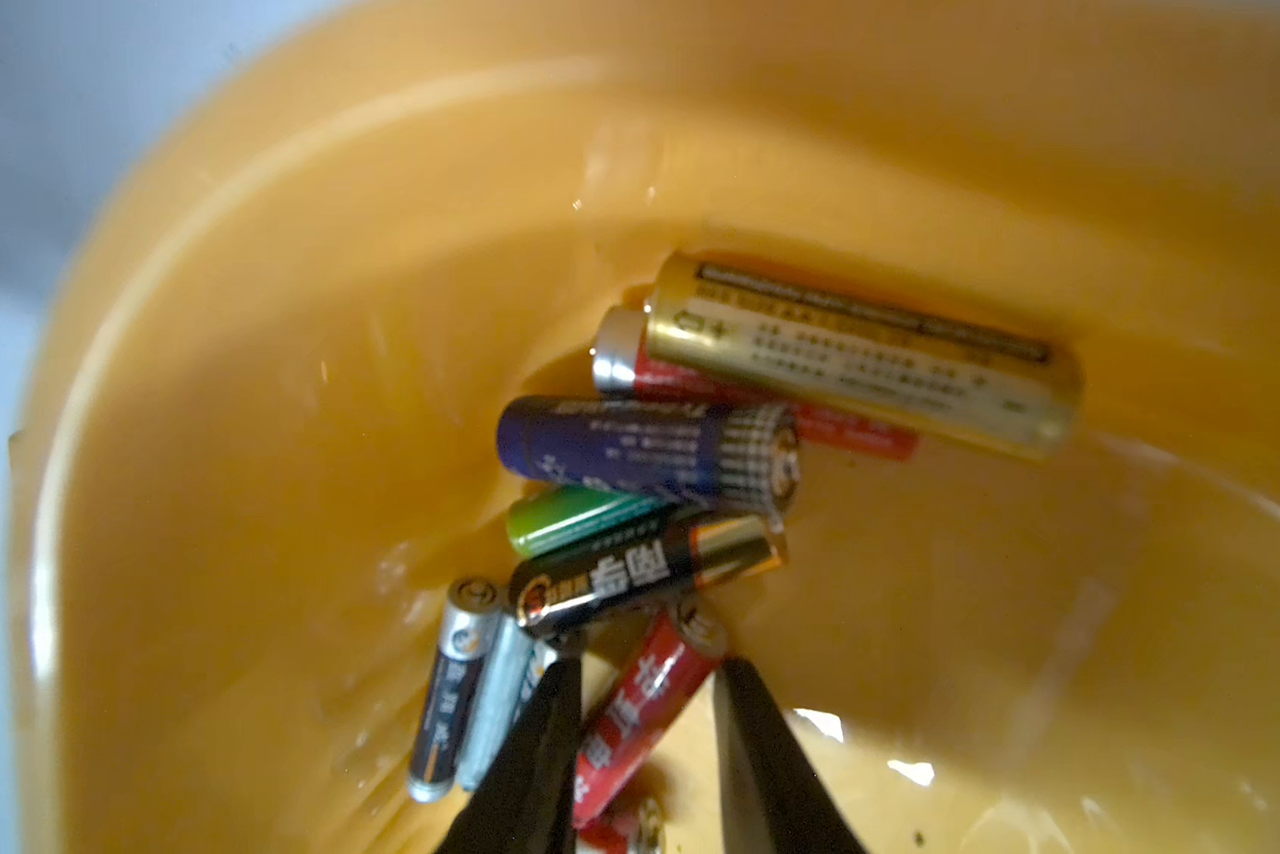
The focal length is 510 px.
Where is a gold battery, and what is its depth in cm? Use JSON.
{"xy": [975, 384], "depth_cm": 6.6}
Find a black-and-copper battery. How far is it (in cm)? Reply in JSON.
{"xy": [472, 603], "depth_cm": 9.7}
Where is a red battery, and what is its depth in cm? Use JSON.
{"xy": [683, 648], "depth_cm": 9.0}
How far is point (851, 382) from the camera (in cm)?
7.0
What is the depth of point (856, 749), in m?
0.091
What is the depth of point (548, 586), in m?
0.093
